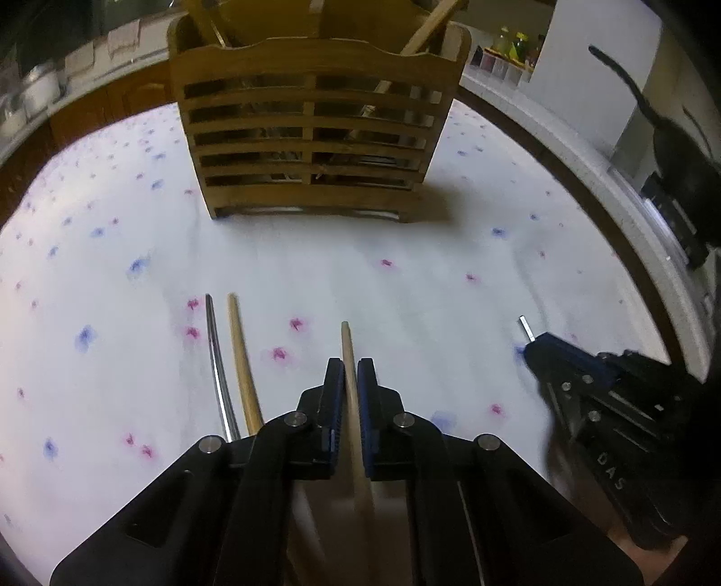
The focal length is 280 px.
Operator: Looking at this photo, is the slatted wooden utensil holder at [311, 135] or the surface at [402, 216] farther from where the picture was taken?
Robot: The surface at [402, 216]
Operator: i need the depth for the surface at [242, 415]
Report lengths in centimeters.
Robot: About 10.9 cm
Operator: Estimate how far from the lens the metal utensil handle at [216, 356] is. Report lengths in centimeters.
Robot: About 12.1 cm
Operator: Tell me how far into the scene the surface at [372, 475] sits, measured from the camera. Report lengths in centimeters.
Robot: About 6.6 cm
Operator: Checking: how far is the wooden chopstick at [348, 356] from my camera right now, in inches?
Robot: About 5.0 in
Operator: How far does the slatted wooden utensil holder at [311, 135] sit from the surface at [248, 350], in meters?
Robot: About 0.114 m
